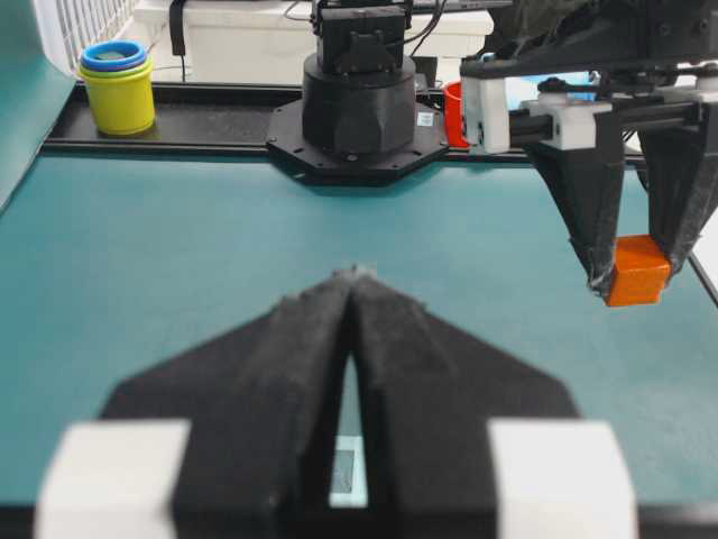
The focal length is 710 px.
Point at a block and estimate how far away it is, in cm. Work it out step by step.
Pixel: (635, 270)
Edge pixels: (634, 305), (647, 235)
Size in pixels = √((647 - 634)² + (305 - 235)²) = 71 px
Real size ≈ 3.3 cm
Distance from the camera = focal length · real size / size in pixels = 710 · 3.3 / 71 = 33.0 cm
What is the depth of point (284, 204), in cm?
72.2
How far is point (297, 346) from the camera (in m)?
0.085
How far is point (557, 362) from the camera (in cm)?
54.6
